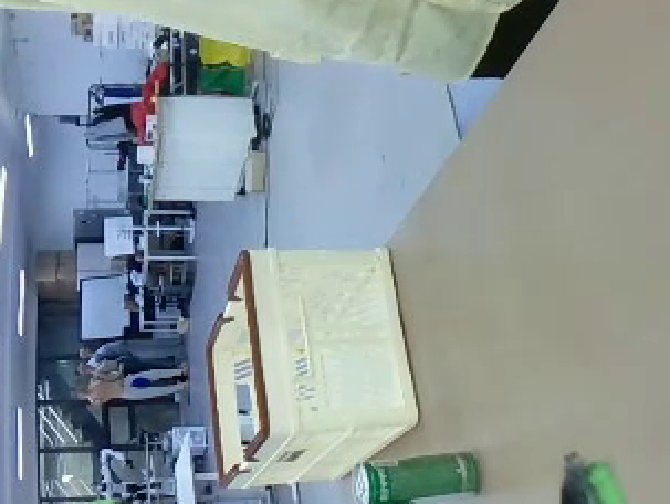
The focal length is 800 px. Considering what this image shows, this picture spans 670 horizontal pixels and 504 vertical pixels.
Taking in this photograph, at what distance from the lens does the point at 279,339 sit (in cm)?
97.7

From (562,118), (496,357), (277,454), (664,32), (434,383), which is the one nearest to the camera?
(664,32)

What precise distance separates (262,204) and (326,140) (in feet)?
4.28

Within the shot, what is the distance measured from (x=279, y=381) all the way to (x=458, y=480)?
0.25m

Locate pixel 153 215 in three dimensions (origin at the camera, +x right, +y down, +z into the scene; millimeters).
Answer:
(-1239, -252, 5354)

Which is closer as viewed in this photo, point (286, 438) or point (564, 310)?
point (564, 310)

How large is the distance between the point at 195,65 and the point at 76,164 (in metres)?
1.05

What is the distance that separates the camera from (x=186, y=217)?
5.48 metres

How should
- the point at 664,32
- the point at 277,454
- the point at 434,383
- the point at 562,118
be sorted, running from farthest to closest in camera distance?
1. the point at 277,454
2. the point at 434,383
3. the point at 562,118
4. the point at 664,32

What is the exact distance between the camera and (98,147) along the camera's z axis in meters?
5.25

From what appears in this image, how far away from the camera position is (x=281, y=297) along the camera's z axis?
100.2 cm

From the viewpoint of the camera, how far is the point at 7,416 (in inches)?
194.46

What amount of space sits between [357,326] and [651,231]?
51.2cm

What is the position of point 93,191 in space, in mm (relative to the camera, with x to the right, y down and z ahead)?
(-1634, -416, 5235)

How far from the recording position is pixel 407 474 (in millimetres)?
846

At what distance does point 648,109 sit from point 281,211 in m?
4.45

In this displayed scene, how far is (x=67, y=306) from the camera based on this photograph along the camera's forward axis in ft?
16.90

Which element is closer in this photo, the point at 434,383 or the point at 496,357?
the point at 496,357

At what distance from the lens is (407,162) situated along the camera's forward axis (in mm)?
3160

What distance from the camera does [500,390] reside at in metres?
0.79

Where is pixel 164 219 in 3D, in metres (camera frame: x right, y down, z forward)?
(-1.167, -0.222, 5.381)

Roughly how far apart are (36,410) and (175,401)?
96.7cm
